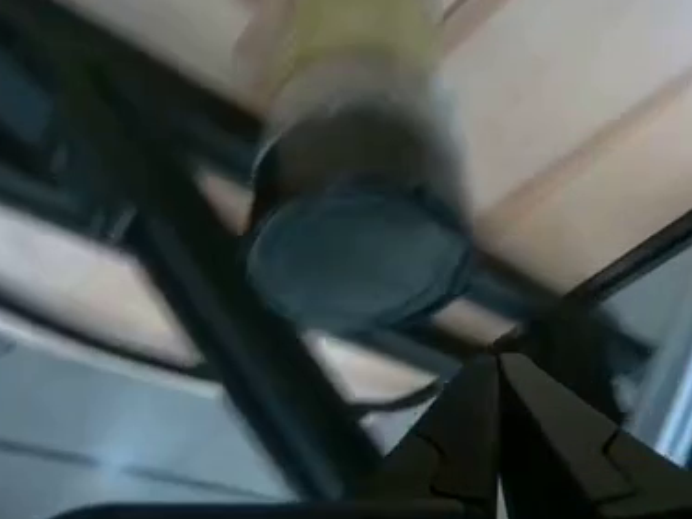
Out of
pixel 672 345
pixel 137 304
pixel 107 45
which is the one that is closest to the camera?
pixel 107 45

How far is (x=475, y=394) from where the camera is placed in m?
0.084

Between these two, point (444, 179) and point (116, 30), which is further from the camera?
point (116, 30)

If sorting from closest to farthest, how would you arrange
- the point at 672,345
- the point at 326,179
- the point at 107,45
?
the point at 326,179, the point at 107,45, the point at 672,345

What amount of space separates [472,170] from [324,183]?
0.442 feet

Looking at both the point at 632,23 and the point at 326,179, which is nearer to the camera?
the point at 326,179

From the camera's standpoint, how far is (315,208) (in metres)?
0.112

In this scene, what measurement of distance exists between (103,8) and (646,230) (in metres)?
0.223

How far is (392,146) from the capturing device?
11.3 cm

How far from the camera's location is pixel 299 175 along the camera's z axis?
11.3 centimetres

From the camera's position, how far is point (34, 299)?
295 mm

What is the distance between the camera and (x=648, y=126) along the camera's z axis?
211 mm

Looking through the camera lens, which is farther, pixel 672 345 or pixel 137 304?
pixel 137 304

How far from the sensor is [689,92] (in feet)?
0.654

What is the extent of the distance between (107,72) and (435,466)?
159mm

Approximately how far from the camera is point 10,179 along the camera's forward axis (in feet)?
0.711

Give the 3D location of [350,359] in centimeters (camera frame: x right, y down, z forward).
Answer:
(0.4, 5.3, 31.6)

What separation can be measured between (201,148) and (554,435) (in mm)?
162

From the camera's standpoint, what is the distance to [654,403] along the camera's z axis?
0.221 meters

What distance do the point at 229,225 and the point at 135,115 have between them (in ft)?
0.133

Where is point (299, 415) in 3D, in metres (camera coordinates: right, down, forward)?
(-0.011, 0.040, 0.155)

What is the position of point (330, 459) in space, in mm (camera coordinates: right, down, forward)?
(-4, 51, 152)
